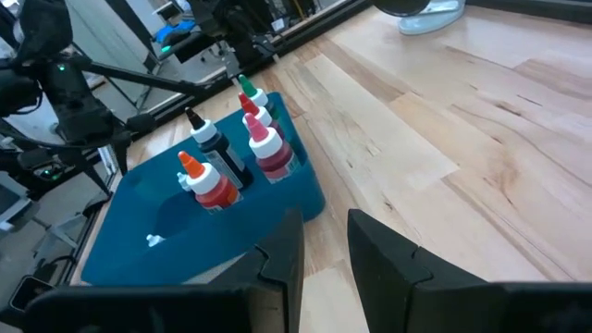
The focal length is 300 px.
What is the remaining forward travel for the fingers to reach the blue rectangular plastic tray at <154, 209>? Approx. 11.2 inches
Gripper needs to go left or right to reach the blue rectangular plastic tray at <154, 209>? Left
